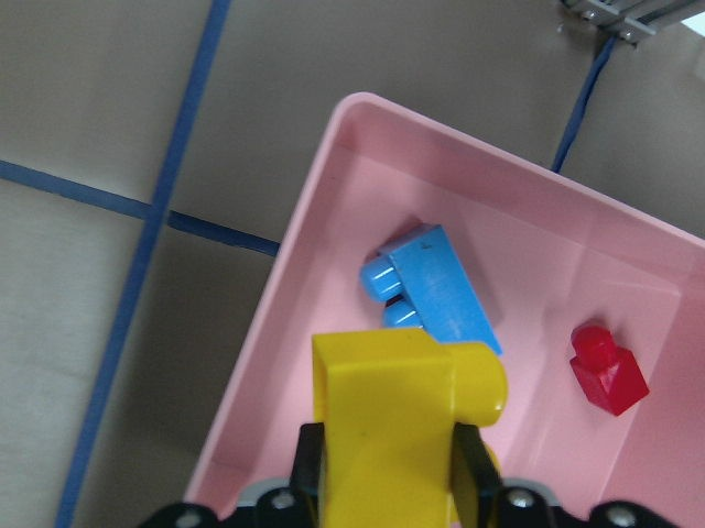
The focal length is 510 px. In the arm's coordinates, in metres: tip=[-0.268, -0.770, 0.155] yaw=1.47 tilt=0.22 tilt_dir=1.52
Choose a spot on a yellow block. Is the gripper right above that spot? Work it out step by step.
Yellow block: pixel (392, 389)
Spot straight below the gripper: (317, 328)
Gap right in the image ≈ -0.002 m
Gap up in the image ≈ 0.023 m, ignoring height (the point only appears below the landing spot because of the viewpoint)
Image right, in the arm's axes = (cos(yaw), sin(yaw)) = (cos(1.47), sin(1.47)) = (0.101, 0.995)
Image up, in the arm's axes = (-sin(yaw), cos(yaw)) = (-0.995, 0.101)
Move = gap right × image right + gap up × image up = -0.002 × (0.101, 0.995) + 0.023 × (-0.995, 0.101) = (-0.023, 0.000) m
Target = tip + move = (-0.268, -0.770) + (-0.023, 0.000) = (-0.291, -0.770) m
Distance to move = √((-0.023)² + 0.000²) = 0.023 m
Lined up (within 0.02 m)? 0.023 ≥ 0.02, so no
